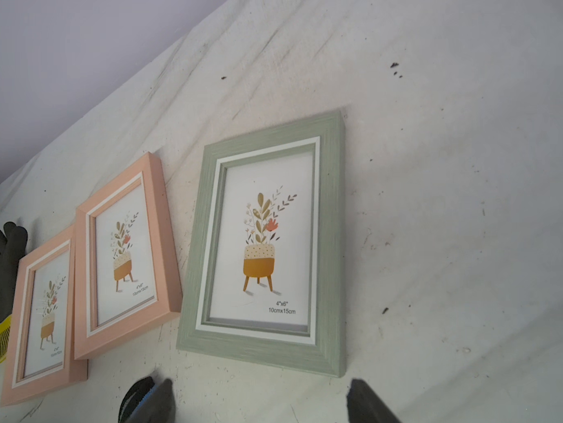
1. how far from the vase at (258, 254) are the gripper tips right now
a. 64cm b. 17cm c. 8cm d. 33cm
b. 17cm
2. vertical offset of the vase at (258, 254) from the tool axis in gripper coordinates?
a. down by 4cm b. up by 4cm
a. down by 4cm
